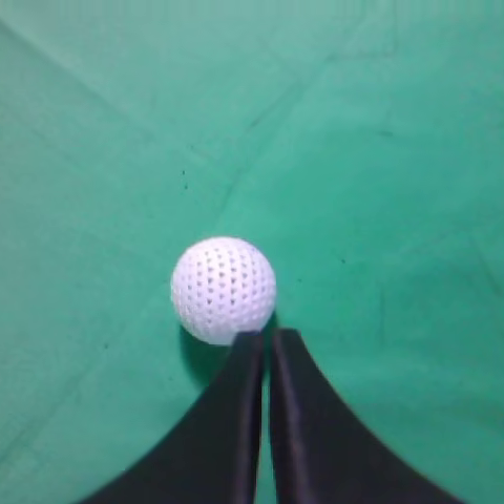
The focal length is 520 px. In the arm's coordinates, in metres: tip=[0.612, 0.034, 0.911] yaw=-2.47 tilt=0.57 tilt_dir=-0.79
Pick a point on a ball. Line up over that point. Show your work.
Ball: pixel (223, 280)
Where the gripper would land: (281, 357)
Offset right in the picture ~ -0.019 m
Offset up in the picture ~ 0.027 m
Picture right, in the arm's axes = (cos(yaw), sin(yaw)) = (cos(-2.47), sin(-2.47)) = (-0.783, -0.622)
Picture up, in the arm's axes = (-sin(yaw), cos(yaw)) = (0.622, -0.783)
Move = offset right * picture right + offset up * picture up = -0.019 * (-0.783, -0.622) + 0.027 * (0.622, -0.783) = (0.032, -0.009) m
Target = tip + move = (0.612, 0.034) + (0.032, -0.009) = (0.644, 0.025) m
Distance to move = sqrt(0.032**2 + (-0.009)**2) = 0.033 m
Lined up to begin with (within 0.02 m)? 0.033 >= 0.02, so no
